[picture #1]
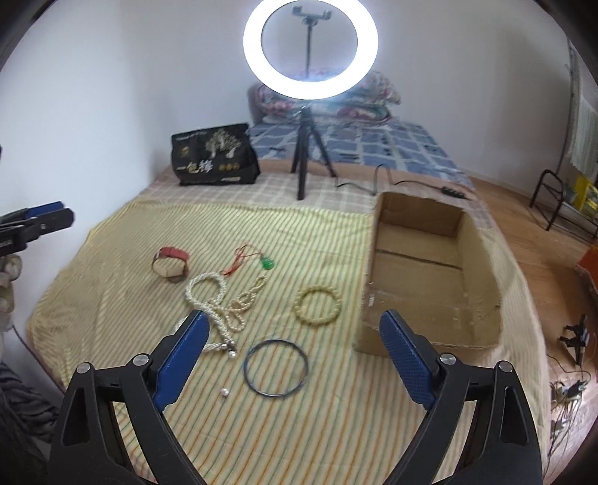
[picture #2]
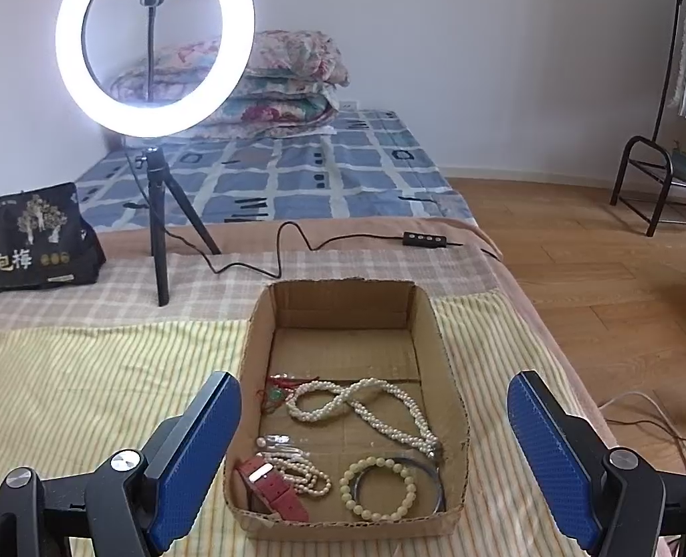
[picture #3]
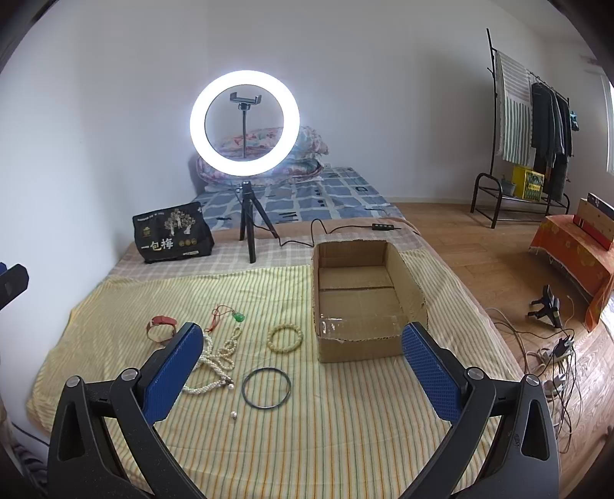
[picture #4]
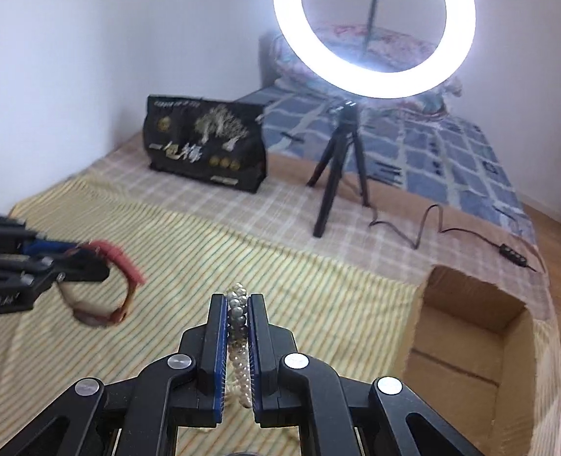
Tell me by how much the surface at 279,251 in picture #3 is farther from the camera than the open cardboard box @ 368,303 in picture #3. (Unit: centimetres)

19.8 cm

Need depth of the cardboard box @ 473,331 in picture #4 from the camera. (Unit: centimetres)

31.9 cm

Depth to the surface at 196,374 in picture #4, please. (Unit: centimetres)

7.3 cm

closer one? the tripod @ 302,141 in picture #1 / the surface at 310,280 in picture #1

the surface at 310,280 in picture #1

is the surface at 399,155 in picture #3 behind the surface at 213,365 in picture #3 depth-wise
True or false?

true

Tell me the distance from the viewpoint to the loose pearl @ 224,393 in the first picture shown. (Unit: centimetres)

19.7 cm

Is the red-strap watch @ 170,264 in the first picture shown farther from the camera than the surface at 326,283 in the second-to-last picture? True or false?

false

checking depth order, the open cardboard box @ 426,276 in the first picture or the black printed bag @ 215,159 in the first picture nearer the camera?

the open cardboard box

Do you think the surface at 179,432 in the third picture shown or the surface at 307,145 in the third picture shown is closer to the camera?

the surface at 179,432 in the third picture shown

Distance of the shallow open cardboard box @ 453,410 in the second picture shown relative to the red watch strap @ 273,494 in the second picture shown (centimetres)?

15.6 cm

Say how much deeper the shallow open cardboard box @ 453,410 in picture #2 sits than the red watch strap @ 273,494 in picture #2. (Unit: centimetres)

6.9 cm

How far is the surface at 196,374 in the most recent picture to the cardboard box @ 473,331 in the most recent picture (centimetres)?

38.4 cm

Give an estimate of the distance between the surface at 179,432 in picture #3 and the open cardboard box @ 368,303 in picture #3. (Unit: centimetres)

38.0 cm

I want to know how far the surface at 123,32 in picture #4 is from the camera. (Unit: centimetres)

48.1 cm

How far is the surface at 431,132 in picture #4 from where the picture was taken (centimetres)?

95.9 cm

